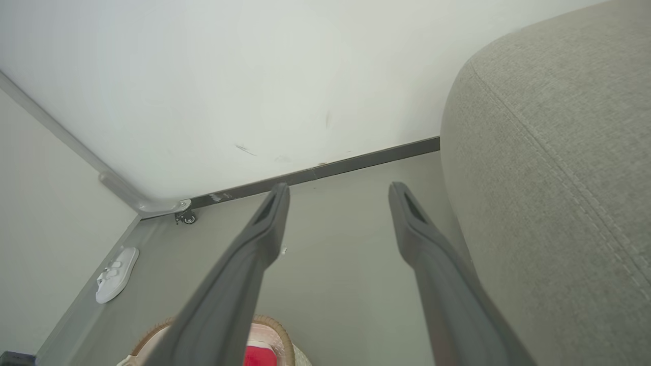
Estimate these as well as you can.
Prompt: what's the real distance the spot at pixel (261, 139) to the spot at pixel (365, 135)
Answer in cm.
Response: 27.9 cm

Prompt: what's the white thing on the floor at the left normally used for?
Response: wearing on a foot

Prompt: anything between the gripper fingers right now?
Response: no, nothing held

Prompt: Estimate the extra distance from the camera to the white slipper near (116, 274) compared with the wall near (255, 76). Answer in cm.
Response: 17.8 cm

Prompt: Length of the straight line joining the spot at pixel (279, 42) and the spot at pixel (306, 173) in cm?
Response: 36.6 cm

Prompt: Quick check: how far is the wall near (255, 76) from the white slipper near (116, 274) in cm?
Response: 72.2 cm

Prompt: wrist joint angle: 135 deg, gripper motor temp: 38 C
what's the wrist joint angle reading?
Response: 135 deg

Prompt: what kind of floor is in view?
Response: It's a plain, smooth grey floor.

